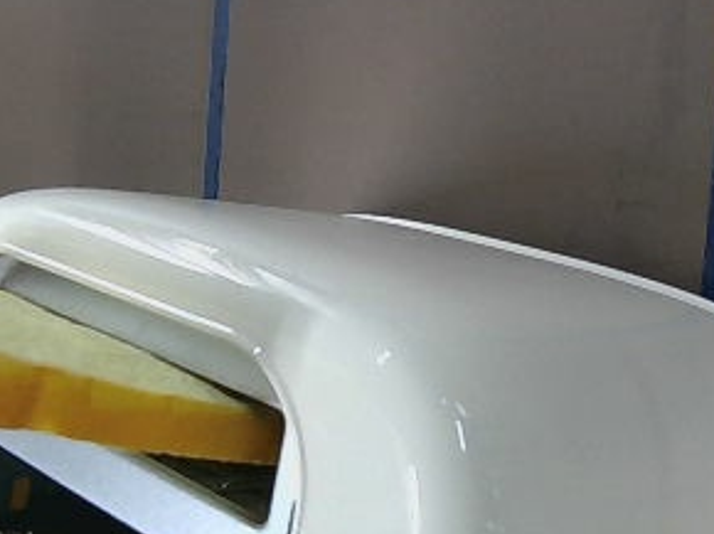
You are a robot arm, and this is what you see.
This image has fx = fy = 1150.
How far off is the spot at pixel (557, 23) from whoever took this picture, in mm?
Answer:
381 mm
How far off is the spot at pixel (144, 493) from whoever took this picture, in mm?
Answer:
273 mm
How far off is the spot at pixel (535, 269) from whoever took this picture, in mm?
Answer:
307 mm
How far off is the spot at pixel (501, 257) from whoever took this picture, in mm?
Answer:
325 mm
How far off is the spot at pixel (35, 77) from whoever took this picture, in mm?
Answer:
615 mm
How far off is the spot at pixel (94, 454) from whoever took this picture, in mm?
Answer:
288 mm
